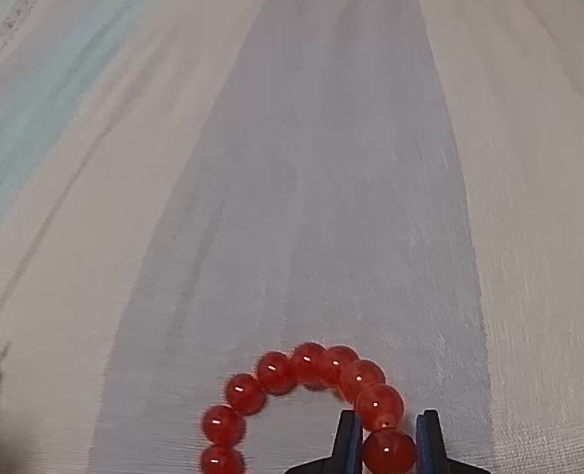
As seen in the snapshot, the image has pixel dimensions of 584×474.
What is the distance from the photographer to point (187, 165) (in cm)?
27.1

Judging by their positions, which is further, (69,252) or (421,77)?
(421,77)

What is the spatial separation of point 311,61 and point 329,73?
26 millimetres

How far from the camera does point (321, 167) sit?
23.9cm

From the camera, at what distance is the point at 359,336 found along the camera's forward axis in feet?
0.56

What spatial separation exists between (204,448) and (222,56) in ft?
0.99

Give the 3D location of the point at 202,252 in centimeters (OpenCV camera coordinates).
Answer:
(-4.0, 0.6, 21.8)

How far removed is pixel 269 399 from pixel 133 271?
0.322 feet

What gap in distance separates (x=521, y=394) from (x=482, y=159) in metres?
0.12

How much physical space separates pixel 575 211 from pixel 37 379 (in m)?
0.25

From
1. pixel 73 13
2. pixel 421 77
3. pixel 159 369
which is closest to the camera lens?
pixel 159 369

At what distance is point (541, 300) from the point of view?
15.9cm

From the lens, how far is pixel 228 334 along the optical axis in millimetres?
184

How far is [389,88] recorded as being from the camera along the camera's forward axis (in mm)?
279

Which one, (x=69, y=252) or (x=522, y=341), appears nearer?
(x=522, y=341)

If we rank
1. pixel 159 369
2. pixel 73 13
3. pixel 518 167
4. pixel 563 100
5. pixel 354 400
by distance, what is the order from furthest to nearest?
pixel 73 13 > pixel 563 100 > pixel 518 167 > pixel 159 369 > pixel 354 400

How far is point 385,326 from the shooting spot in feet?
0.56

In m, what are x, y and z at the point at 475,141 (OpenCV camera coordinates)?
(0.088, -0.049, 0.228)

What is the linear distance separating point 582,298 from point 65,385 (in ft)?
0.69

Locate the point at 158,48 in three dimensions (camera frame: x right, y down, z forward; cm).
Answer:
(-12.9, -17.5, 42.1)

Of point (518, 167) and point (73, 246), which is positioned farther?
point (73, 246)

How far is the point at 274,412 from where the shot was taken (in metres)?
0.16

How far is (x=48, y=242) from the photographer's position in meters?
0.26
